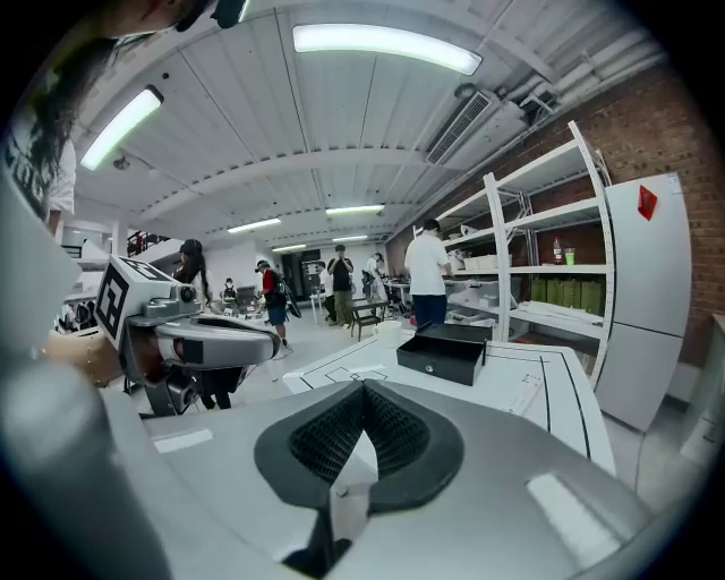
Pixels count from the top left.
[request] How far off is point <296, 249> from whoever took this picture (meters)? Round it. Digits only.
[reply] 5.42
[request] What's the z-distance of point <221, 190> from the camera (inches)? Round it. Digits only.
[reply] 88
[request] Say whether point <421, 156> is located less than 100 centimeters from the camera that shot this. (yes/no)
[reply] No.
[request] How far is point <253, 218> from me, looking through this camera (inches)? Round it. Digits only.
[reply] 144
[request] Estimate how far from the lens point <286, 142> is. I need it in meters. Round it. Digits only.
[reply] 1.67
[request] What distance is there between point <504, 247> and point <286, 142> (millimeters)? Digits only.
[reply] 2842
